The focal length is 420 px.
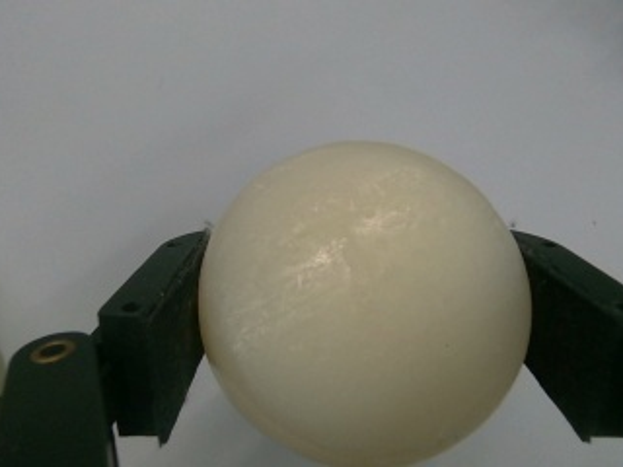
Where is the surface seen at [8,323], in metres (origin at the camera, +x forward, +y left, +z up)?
(0.164, 0.119, -0.036)

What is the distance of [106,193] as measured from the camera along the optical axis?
0.626 feet

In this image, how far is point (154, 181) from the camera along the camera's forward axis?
0.194 m

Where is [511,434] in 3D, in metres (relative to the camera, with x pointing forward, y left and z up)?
(0.151, -0.072, -0.073)

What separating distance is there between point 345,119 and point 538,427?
156 millimetres

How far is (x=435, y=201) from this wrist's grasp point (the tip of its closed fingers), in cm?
4.0

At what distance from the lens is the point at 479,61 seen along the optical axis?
0.234 m

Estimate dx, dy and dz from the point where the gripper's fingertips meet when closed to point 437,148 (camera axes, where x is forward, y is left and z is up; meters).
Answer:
(0.093, -0.052, 0.049)

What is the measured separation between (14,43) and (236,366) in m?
0.252

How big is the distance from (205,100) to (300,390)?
0.181 meters

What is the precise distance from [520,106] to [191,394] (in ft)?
0.684

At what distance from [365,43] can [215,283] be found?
0.202 meters

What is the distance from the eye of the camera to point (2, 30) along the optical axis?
23.5 cm

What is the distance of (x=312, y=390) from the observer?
0.233ft

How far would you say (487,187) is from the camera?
0.197 meters

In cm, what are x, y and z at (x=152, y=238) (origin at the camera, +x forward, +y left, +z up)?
(18.1, 6.8, -0.2)

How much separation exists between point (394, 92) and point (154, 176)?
128 millimetres

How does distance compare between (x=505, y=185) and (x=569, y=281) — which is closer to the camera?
(x=569, y=281)

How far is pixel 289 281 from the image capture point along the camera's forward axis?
74mm

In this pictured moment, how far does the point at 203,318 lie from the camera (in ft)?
0.264

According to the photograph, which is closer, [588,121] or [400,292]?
[400,292]

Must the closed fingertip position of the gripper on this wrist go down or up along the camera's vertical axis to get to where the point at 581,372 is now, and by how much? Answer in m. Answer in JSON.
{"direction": "down", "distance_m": 0.017}

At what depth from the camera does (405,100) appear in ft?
0.720

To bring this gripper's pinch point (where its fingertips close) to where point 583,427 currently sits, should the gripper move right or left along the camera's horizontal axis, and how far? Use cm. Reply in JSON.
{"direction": "right", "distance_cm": 3.8}

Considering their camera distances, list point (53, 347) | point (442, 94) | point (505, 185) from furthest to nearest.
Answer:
point (442, 94)
point (505, 185)
point (53, 347)

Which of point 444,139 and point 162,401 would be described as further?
point 444,139

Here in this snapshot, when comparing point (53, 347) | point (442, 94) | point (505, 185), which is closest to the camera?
point (53, 347)
